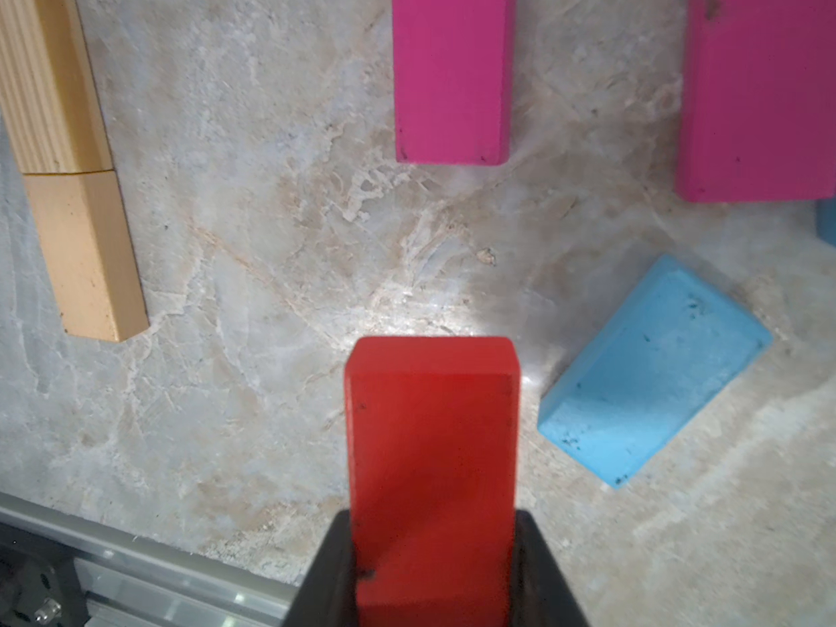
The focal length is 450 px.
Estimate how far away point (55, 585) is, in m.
0.248
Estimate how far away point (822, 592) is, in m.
0.137
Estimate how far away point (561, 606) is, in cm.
6.5
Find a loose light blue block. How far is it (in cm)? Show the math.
Location: (653, 370)
Opposite edges: (579, 463), (721, 293)
Apparent size = √((721 − 579)² + (463 − 293)²) = 222 px
True size ≈ 5.8 cm
Depth = focal length × true size / apparent size = 450 × 5.8 / 222 = 11.8 cm
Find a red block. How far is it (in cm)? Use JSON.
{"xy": [432, 435], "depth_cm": 7.5}
